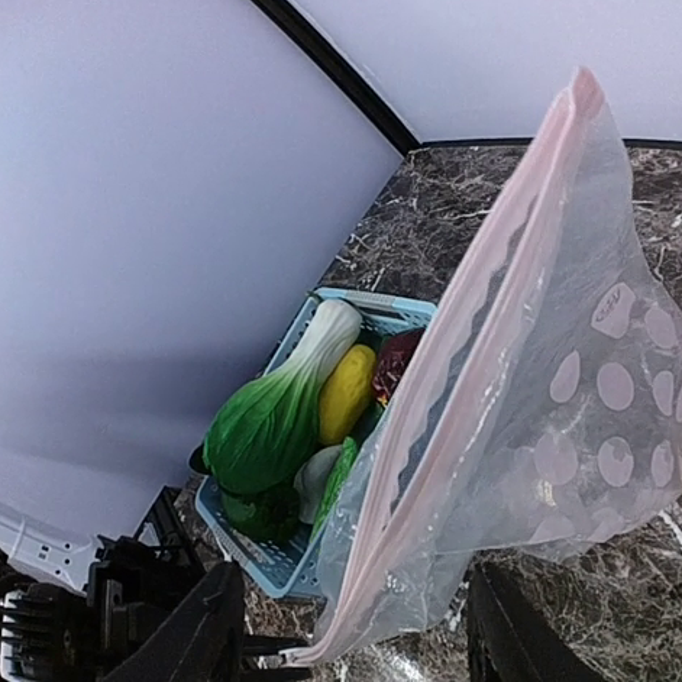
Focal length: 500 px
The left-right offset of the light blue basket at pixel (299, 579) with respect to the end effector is 1.9 in left.
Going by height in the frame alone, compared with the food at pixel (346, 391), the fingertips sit lower.
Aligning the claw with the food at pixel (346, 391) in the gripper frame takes 0.4 in left and 7.2 in down.
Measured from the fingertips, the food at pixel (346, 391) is 16.3 in away.
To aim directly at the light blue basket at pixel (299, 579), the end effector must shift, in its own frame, down.
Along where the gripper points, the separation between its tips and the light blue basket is 7.7 in.
